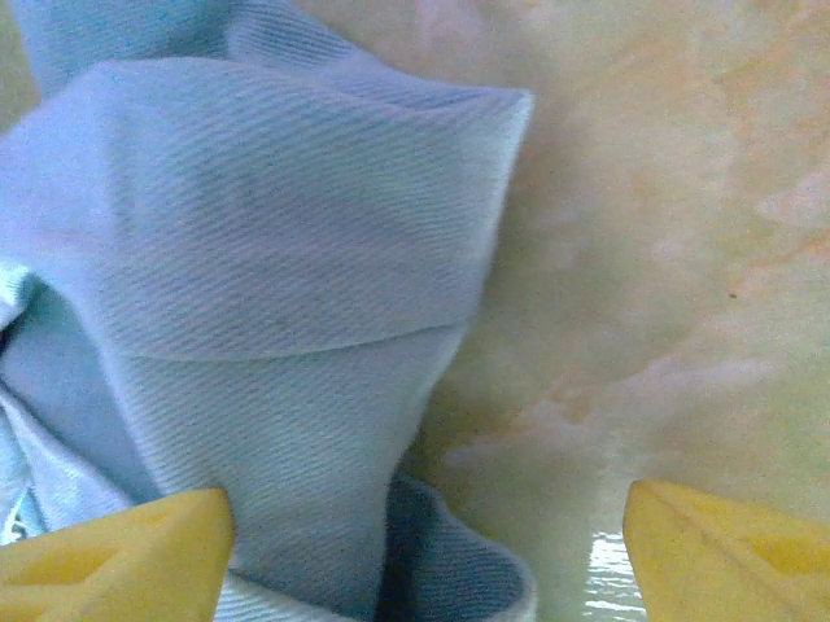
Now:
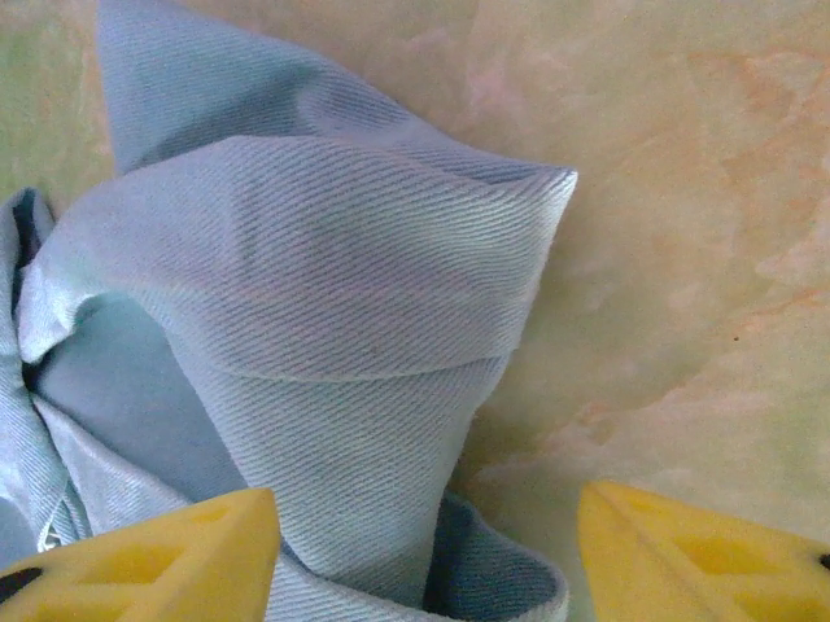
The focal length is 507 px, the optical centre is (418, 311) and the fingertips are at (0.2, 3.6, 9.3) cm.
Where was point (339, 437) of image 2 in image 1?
[251, 422]
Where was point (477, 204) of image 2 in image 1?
[400, 135]
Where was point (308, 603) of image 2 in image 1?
[236, 611]
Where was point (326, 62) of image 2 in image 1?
out of view
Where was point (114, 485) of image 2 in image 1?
[57, 475]
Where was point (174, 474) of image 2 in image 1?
[116, 464]
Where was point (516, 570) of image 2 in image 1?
[482, 567]
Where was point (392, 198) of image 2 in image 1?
[292, 132]
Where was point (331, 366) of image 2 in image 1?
[230, 341]
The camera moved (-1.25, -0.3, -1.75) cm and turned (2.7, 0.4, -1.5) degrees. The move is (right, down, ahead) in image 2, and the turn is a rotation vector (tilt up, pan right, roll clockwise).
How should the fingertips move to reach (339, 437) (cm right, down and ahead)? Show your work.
Match in image 1: (251, 422)
Lens distortion: small
With the camera's turn undone = (251, 422) rotated by (-2.7, -0.4, 1.5) degrees = (242, 443)
Disparity in x = 242 - 339 = -97 px
Pixels from centre = 242 - 418 = -176 px
Depth = (focal length * move right - pixels from centre * move ahead) / disparity = (507 * (-1.25) - (-176) * (-1.75)) / (-97) = (-633.75 - 308) / (-97) = -941.75 / (-97) = 9.7 cm
Right of the camera = (x - centre x) * depth / focal length = (339 - 418) * 9.7 / 507 = -1.5 cm
Down from the camera = (y - centre y) * depth / focal length = (437 - 311) * 9.7 / 507 = 2.4 cm
From the fingertips = (right, down, depth) - fingertips = (-1.5, 2.4, 9.7) - (0.2, 3.6, 9.3) = (-1.7, -1.2, 0.4) cm
Between the fingers? maybe
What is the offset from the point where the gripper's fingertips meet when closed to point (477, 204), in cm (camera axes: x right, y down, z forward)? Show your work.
Match in image 1: (400, 135)
Lens distortion: small
With the camera's turn undone = (400, 135) rotated by (-2.7, -0.4, 1.5) degrees = (401, 161)
Disparity in x = 401 - 477 = -76 px
Pixels from centre = 401 - 418 = -17 px
Depth = (focal length * move right - pixels from centre * move ahead) / disparity = (507 * (-1.25) - (-17) * (-1.75)) / (-76) = (-633.75 - 29.75) / (-76) = -663.5 / (-76) = 8.7 cm
Right of the camera = (x - centre x) * depth / focal length = (477 - 418) * 8.7 / 507 = 1.0 cm
Down from the camera = (y - centre y) * depth / focal length = (204 - 311) * 8.7 / 507 = -1.8 cm
From the fingertips = (right, down, depth) - fingertips = (1.0, -1.8, 8.7) - (0.2, 3.6, 9.3) = (0.8, -5.4, -0.6) cm
Between the fingers? no
